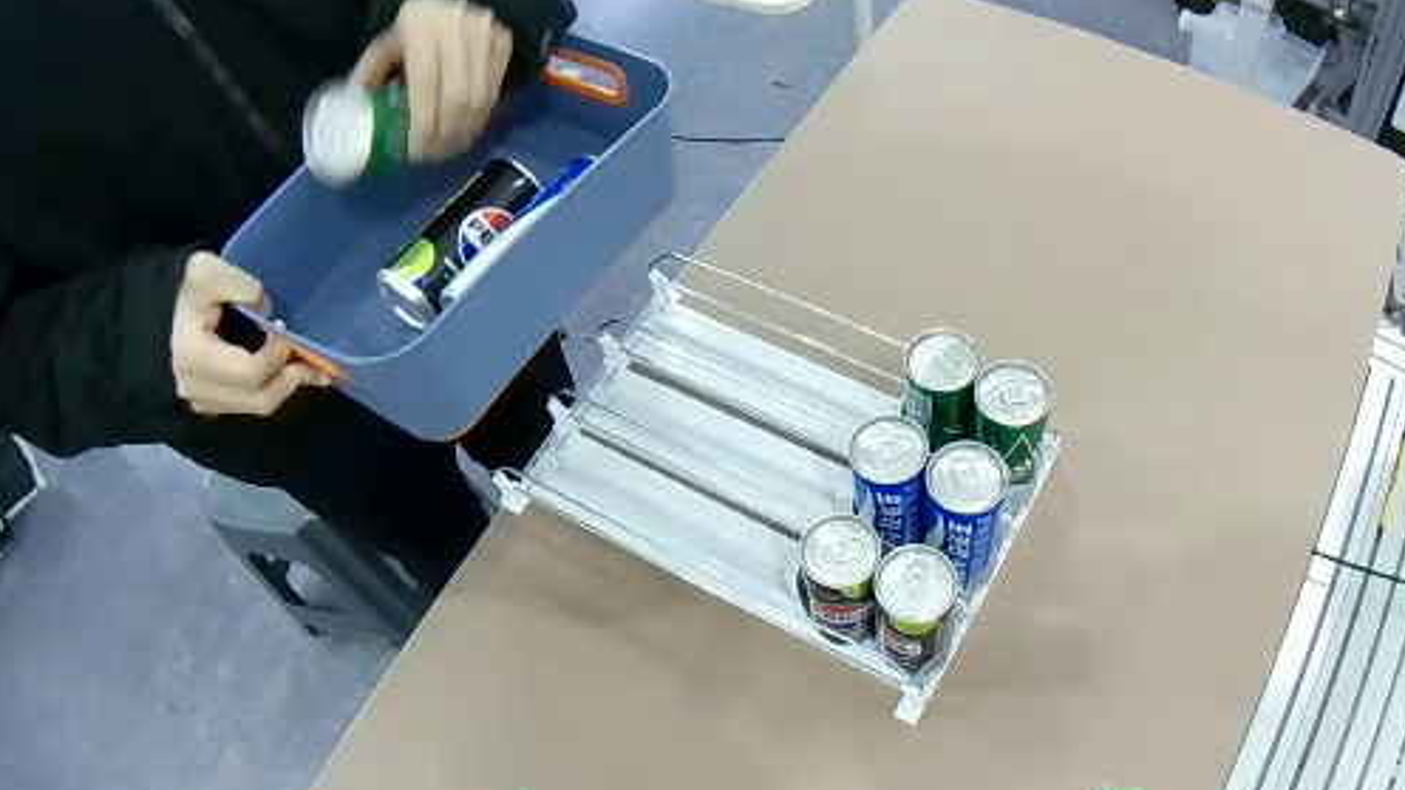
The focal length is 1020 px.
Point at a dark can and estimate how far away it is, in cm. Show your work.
Location: (916, 579)
Edges: (879, 608), (953, 608)
Size in the image = 953 - 879 = 74 px
Physical size ≈ 4.5 cm
Depth = focal length · physical size / size in the image = 1020 · 4.5 / 74 = 62.0 cm
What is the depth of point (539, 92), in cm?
69.5
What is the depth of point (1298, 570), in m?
0.73
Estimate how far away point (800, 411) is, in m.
0.82
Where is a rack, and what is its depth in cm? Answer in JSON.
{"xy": [698, 451], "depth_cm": 81.7}
